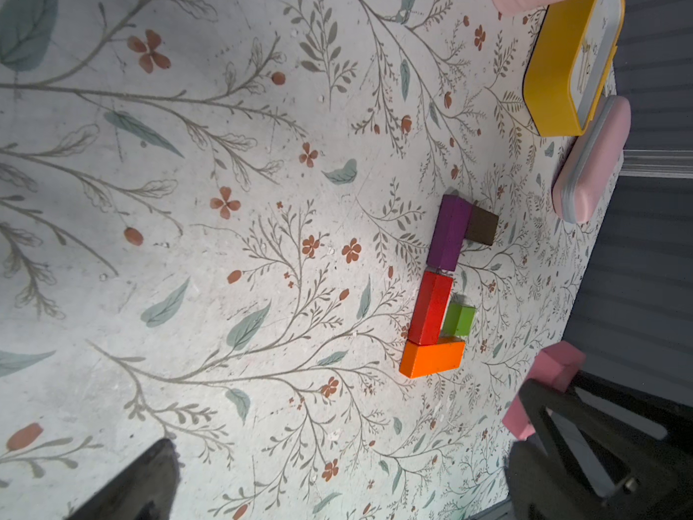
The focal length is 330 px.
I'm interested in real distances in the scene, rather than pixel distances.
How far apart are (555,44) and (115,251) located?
39.1cm

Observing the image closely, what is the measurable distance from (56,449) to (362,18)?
0.815 feet

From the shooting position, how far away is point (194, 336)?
16.7cm

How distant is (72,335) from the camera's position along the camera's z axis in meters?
0.133

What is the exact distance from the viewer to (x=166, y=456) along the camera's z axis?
8.8cm

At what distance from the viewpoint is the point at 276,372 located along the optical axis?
0.675 ft

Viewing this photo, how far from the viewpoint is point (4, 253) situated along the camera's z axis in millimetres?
115

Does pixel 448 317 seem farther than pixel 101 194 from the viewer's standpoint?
Yes

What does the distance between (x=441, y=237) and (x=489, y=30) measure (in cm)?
16.4

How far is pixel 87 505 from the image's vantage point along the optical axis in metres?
0.068

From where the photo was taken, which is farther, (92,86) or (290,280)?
(290,280)

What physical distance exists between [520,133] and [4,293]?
16.14 inches

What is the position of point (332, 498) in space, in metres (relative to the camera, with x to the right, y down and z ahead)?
(-0.011, 0.185, 0.271)

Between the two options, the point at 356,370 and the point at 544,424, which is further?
the point at 356,370

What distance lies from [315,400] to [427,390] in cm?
15.4

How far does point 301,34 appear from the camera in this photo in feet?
0.563

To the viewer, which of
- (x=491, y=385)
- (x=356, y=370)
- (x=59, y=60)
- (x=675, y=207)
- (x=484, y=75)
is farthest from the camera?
(x=675, y=207)

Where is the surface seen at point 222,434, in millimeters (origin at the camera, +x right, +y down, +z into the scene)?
(-71, 94, 188)

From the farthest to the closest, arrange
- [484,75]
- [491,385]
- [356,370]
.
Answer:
[491,385] → [484,75] → [356,370]

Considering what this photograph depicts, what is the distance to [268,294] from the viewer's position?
190 millimetres

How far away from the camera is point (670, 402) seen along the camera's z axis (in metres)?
0.164

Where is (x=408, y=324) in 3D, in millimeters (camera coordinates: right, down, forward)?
(54, 53, 291)

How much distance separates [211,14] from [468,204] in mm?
225
